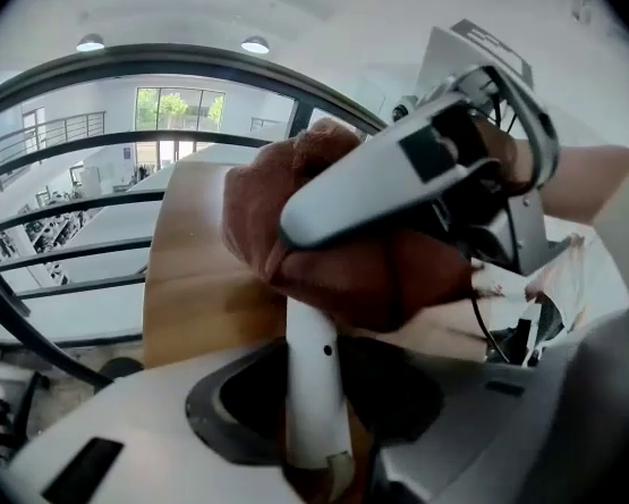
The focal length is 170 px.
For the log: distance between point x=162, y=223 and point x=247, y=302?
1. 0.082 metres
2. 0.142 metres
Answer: 2. 0.142 metres
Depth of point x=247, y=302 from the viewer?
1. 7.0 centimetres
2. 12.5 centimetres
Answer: 2. 12.5 centimetres
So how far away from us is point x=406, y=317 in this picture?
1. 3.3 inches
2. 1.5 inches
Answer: 1. 3.3 inches
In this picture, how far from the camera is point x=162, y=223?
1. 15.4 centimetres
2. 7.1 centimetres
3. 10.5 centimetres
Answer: 1. 15.4 centimetres
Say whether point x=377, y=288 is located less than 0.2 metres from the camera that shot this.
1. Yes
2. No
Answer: 1. Yes
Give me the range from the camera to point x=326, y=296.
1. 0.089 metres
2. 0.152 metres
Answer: 1. 0.089 metres
